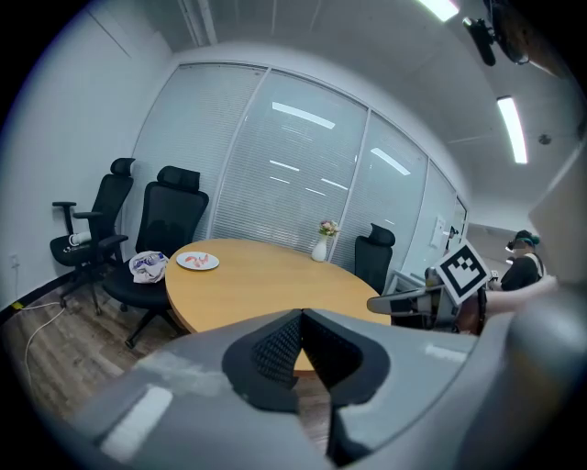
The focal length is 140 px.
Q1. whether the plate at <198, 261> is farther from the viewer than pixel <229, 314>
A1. Yes.

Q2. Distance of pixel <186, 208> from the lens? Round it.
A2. Looks like 86 cm.

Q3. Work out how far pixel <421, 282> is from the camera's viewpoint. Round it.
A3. Close to 114 cm.

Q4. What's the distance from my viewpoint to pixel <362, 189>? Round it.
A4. About 119 cm from the camera.

